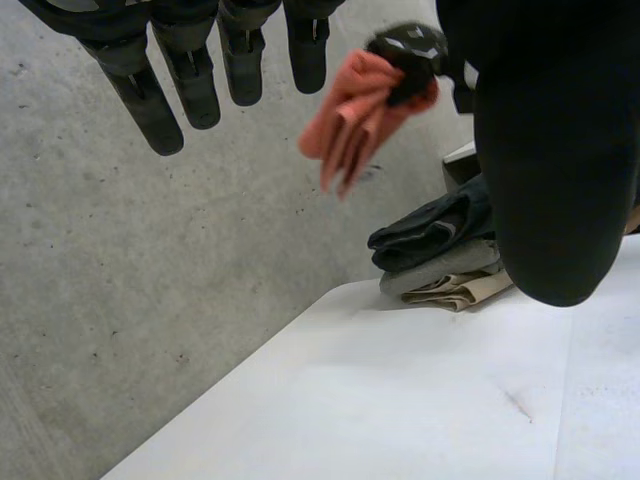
Answer this for the image: the spot at (579, 379) closer to the camera than the spot at (182, 330)? yes
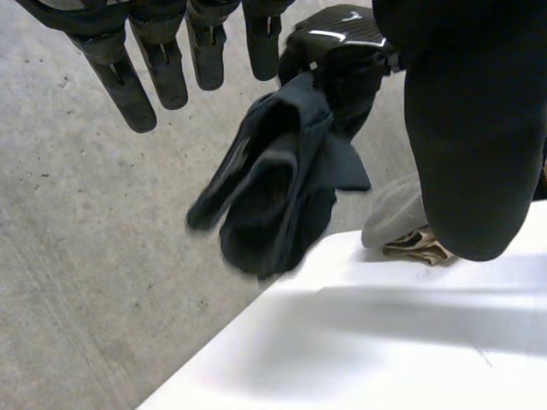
Answer this for the image: the spot at (72, 219) closer to the camera than the spot at (379, 262)? yes
